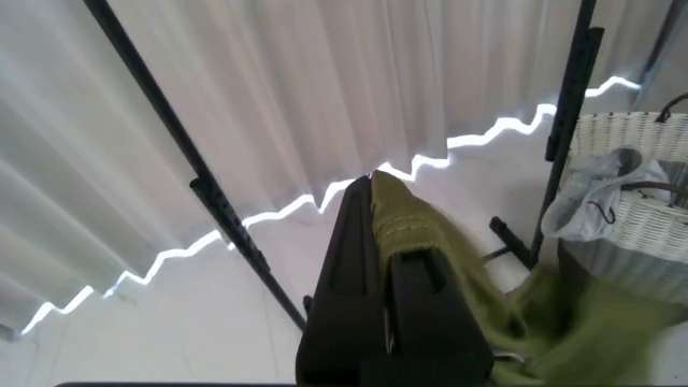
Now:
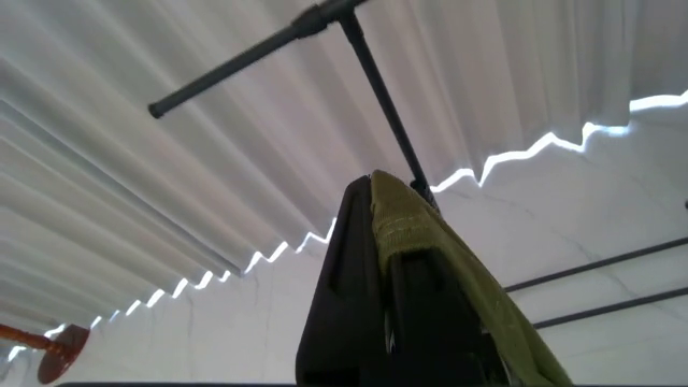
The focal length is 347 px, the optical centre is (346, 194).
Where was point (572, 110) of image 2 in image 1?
[401, 140]
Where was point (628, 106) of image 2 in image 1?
[446, 142]
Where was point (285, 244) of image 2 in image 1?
[89, 289]
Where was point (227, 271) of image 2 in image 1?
out of view
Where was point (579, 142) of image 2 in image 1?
[409, 172]
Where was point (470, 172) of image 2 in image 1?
[311, 198]
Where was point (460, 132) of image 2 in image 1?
[298, 155]
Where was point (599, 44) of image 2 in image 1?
[418, 80]
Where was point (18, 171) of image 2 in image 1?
out of view
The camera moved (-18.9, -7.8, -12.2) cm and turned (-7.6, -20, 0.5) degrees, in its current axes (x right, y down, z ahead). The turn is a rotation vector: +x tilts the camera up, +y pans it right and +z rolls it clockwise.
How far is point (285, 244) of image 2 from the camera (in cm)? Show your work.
Match in image 1: (89, 289)
Lens distortion: too large to triangulate
Estimated depth ≈ 187.1 cm
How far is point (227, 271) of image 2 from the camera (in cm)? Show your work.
Match in image 1: out of view, so can't triangulate
Estimated depth ≈ 188.5 cm
